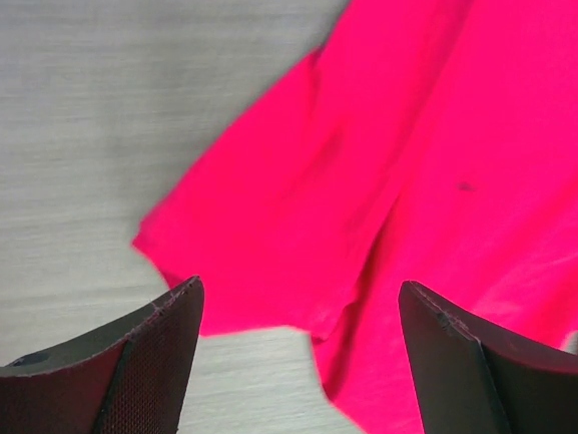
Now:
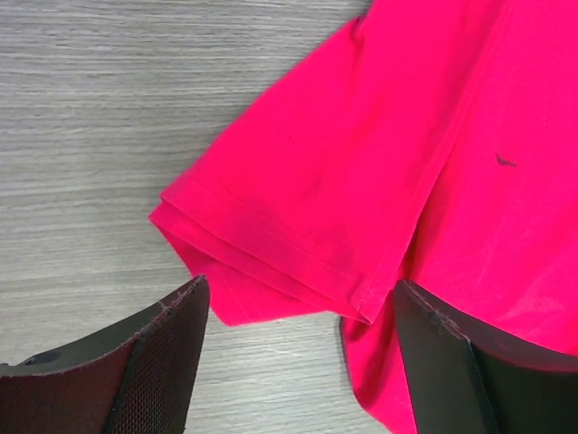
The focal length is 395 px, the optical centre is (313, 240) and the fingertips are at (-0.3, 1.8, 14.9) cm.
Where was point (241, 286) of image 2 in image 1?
[215, 301]
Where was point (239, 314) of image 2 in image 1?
[214, 325]
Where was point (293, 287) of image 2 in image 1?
[259, 303]
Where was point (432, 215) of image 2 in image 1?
[387, 239]
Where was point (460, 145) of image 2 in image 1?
[413, 178]
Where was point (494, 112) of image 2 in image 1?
[449, 143]
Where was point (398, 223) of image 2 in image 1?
[352, 248]
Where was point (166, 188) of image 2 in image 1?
[145, 217]
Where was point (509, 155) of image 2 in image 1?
[465, 181]
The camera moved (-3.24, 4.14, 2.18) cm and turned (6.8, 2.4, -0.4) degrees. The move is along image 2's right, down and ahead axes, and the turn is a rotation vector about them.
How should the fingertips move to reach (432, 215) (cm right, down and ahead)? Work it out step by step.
In image 1: (387, 239)
Lens distortion: small
Without the rotation = (387, 239) rotated by (-6.8, -2.4, 0.4) degrees = (370, 286)
Shift in y = 286 − 215 = 71 px
Pixels from centre = 286 − 240 = 46 px
Depth = (focal length × move down − pixels from centre × move ahead) ÷ shift = (395 × 4.14 − 46 × 2.18) ÷ 71 = (1635.3 − 100.28) ÷ 71 = 1535.02 ÷ 71 = 21.6 cm
Right of the camera = (x − centre x) × depth ÷ focal length = (432 − 313) × 21.6 ÷ 395 = 6.5 cm
Down from the camera = (y − centre y) × depth ÷ focal length = (215 − 240) × 21.6 ÷ 395 = -1.4 cm
From the fingertips = (right, down, depth) − fingertips = (6.5, -1.4, 21.6) − (-0.3, 1.8, 14.9) = (6.8, -3.2, 6.7) cm
Between the fingers? no
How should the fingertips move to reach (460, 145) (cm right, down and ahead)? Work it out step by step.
In image 1: (413, 178)
Lens distortion: small
Without the rotation = (413, 178) rotated by (-6.8, -2.4, 0.4) degrees = (395, 226)
Shift in y = 226 − 145 = 81 px
Pixels from centre = 226 − 240 = -14 px
Depth = (focal length × move down − pixels from centre × move ahead) ÷ shift = (395 × 4.14 − (-14) × 2.18) ÷ 81 = (1635.3 − (-30.52)) ÷ 81 = 1665.82 ÷ 81 = 20.6 cm
Right of the camera = (x − centre x) × depth ÷ focal length = (460 − 313) × 20.6 ÷ 395 = 7.7 cm
Down from the camera = (y − centre y) × depth ÷ focal length = (145 − 240) × 20.6 ÷ 395 = -5.0 cm
From the fingertips = (right, down, depth) − fingertips = (7.7, -5.0, 20.6) − (-0.3, 1.8, 14.9) = (8.0, -6.8, 5.7) cm
Between the fingers? no
